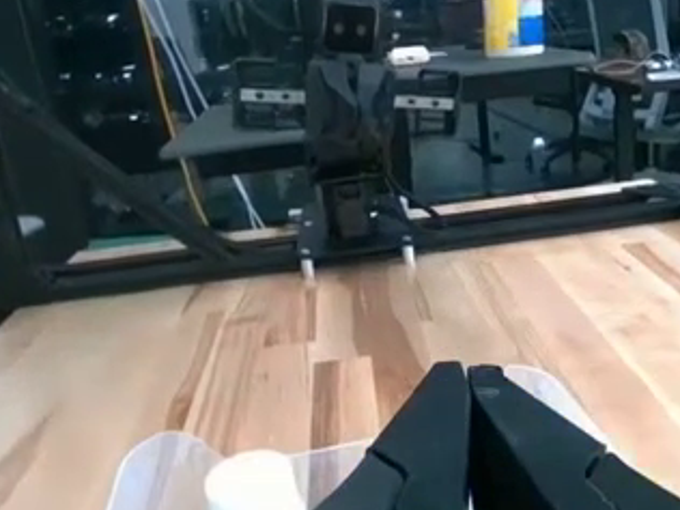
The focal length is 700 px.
- Tell me which of the basket @ column 173, row 485 and the spot at pixel column 145, row 321 sits nearer to the lens.
A) the basket @ column 173, row 485
B) the spot at pixel column 145, row 321
- A) the basket @ column 173, row 485
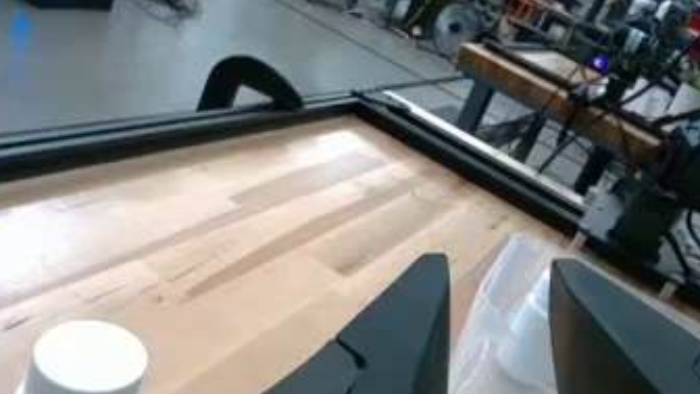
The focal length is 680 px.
- Tell me which of the spot at pixel column 82, row 90 and the spot at pixel column 303, row 121 sits nearer to the lens.
A) the spot at pixel column 303, row 121
B) the spot at pixel column 82, row 90
- A) the spot at pixel column 303, row 121
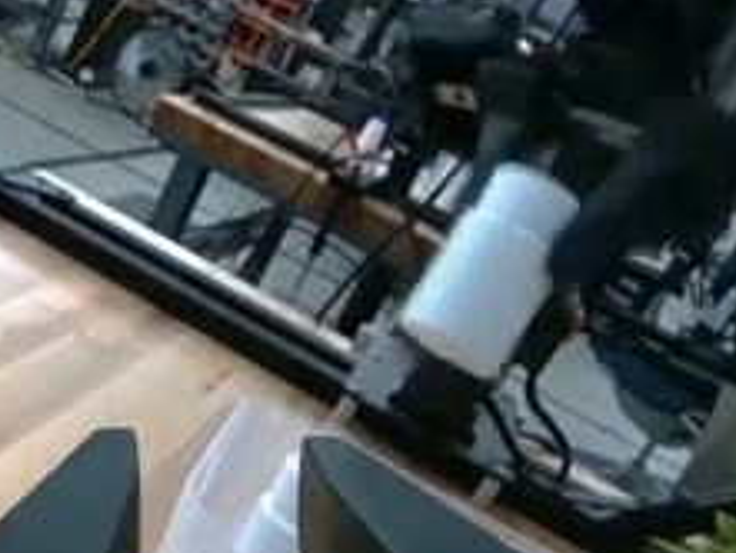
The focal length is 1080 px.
- Tell me which of the spot at pixel column 161, row 418 and the spot at pixel column 557, row 44 sits nearer to the lens.
A) the spot at pixel column 161, row 418
B) the spot at pixel column 557, row 44
- B) the spot at pixel column 557, row 44
